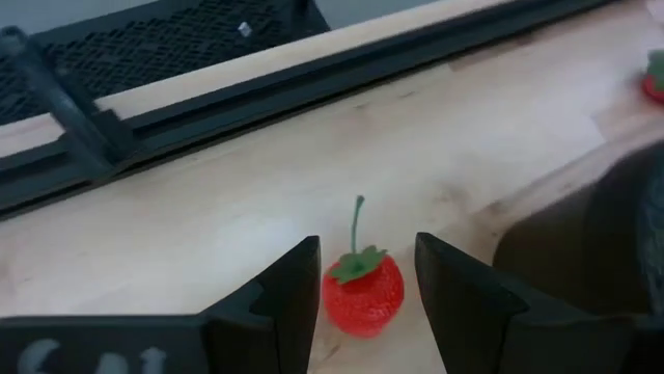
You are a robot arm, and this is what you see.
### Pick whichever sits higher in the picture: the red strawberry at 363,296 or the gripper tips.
the gripper tips

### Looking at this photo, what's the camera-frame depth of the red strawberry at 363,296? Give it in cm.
~13.7 centimeters

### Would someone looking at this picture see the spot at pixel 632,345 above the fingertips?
no

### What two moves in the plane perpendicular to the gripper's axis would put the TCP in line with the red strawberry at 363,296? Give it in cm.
right: 0.1 centimeters, then down: 3.2 centimeters

